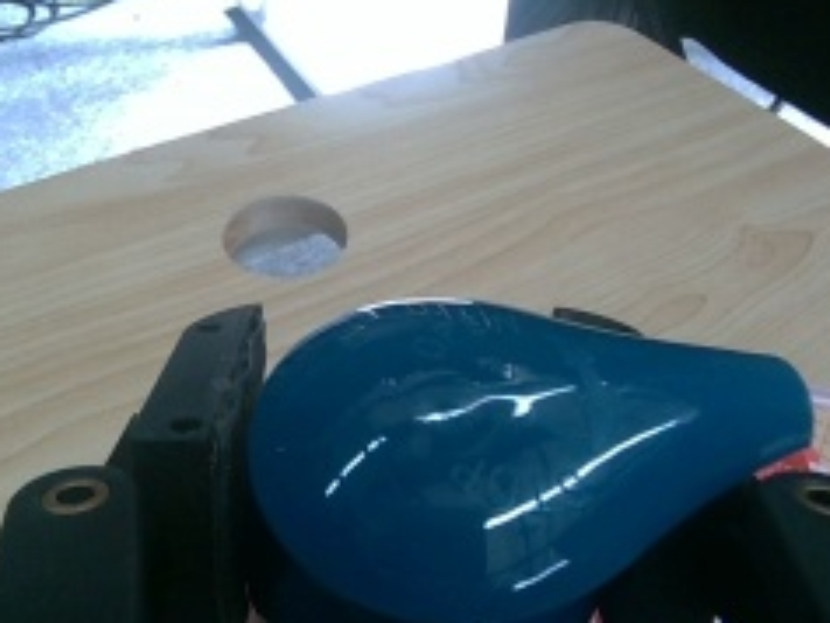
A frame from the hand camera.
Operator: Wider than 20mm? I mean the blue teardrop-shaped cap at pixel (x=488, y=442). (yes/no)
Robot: yes
